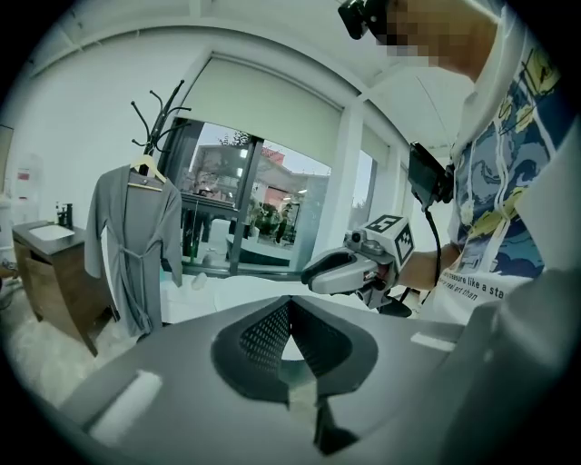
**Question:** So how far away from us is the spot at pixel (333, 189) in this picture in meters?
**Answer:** 1.277 m

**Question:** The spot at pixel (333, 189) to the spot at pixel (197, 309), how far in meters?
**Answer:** 1.488 m

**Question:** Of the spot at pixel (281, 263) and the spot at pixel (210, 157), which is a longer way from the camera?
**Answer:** The spot at pixel (281, 263)

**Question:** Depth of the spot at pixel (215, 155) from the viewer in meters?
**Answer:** 1.005 m

